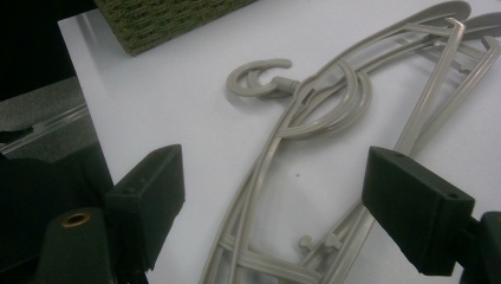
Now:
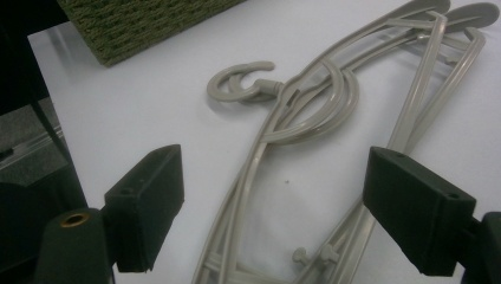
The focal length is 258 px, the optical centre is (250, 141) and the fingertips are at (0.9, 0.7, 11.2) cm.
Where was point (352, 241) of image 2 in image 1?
[354, 233]
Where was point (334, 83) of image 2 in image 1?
[349, 84]
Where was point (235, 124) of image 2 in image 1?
[252, 118]
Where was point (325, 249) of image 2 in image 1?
[329, 237]
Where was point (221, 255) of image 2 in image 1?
[235, 237]
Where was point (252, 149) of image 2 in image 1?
[267, 142]
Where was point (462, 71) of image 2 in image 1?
[475, 79]
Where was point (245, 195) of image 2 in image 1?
[258, 185]
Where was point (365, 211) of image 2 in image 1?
[366, 208]
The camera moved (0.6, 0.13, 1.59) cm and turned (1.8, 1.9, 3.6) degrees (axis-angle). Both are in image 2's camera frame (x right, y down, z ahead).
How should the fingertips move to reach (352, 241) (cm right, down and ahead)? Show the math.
Match in image 1: (354, 233)
Lens distortion: small
Corrected for the turn = (354, 233) rotated by (-1.8, -1.9, -3.6) degrees = (351, 234)
Parallax in y = 234 - 241 = -7 px, too small to triangulate
Estimated depth ≈ 16.3 cm
Right of the camera = (x - centre x) · depth / focal length = (352 - 250) · 16.3 / 258 = 6.4 cm
Down from the camera = (y - centre y) · depth / focal length = (241 - 141) · 16.3 / 258 = 6.3 cm
Offset = (right, down, depth) - fingertips = (6.4, 6.3, 16.3) - (0.9, 0.7, 11.2) = (5.5, 5.6, 5.1) cm
Between the fingers? no
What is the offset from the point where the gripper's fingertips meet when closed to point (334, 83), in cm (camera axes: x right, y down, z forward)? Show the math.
Match in image 1: (349, 84)
Lens distortion: small
Corrected for the turn = (349, 84) rotated by (-1.8, -1.9, -3.6) degrees = (335, 87)
Parallax in y = 87 - 83 = 4 px, too small to triangulate
Estimated depth ≈ 23.5 cm
Right of the camera = (x - centre x) · depth / focal length = (334 - 250) · 23.5 / 258 = 7.7 cm
Down from the camera = (y - centre y) · depth / focal length = (83 - 141) · 23.5 / 258 = -5.3 cm
Offset = (right, down, depth) - fingertips = (7.7, -5.3, 23.5) - (0.9, 0.7, 11.2) = (6.8, -6.0, 12.3) cm
Between the fingers? no
